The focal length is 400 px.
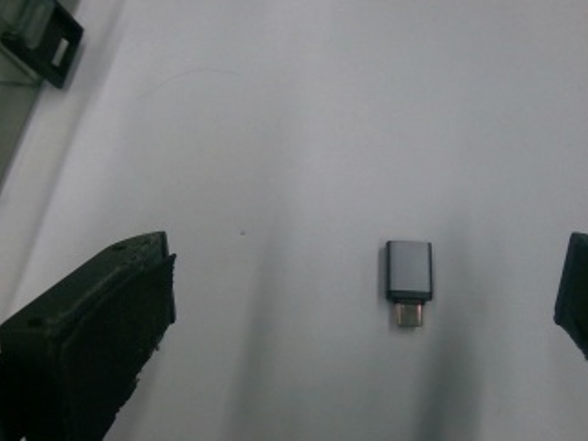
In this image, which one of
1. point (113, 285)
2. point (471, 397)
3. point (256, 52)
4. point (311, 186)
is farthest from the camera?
point (256, 52)

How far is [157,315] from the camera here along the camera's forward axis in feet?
0.271

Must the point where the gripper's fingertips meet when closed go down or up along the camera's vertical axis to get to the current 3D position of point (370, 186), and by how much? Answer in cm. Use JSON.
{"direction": "up", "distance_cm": 2.0}

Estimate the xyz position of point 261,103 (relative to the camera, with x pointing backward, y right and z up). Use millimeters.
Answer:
(-155, -12, 45)

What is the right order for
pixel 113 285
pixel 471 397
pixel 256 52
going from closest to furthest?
pixel 113 285 < pixel 471 397 < pixel 256 52

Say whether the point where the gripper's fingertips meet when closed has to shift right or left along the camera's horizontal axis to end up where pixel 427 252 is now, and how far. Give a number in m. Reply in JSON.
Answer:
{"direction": "right", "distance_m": 0.023}

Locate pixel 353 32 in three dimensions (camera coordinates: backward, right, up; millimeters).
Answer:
(-163, 25, 78)

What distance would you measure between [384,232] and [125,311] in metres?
0.089

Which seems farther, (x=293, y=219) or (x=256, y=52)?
(x=256, y=52)

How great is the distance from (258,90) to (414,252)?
8.6 centimetres

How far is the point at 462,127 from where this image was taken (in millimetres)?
145

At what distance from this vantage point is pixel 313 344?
0.126m

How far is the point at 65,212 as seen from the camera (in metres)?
0.148

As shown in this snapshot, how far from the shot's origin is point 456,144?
143 mm

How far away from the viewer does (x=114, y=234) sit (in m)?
0.144

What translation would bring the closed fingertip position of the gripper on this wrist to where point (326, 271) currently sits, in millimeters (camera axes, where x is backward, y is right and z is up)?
(-21, -9, -9)

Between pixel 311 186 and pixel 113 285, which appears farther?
pixel 311 186

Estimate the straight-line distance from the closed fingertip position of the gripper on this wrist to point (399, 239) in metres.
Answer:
0.028

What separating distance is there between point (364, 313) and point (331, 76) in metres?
0.092

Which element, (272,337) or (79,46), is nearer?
(272,337)

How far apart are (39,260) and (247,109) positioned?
0.089m

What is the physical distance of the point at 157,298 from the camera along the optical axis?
83mm

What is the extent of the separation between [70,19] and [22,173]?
61 millimetres

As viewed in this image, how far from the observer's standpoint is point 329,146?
147 millimetres

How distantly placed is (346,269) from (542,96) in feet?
0.338

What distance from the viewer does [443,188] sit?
0.139 meters

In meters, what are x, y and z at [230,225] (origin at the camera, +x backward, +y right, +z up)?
(-0.141, -0.022, -0.002)
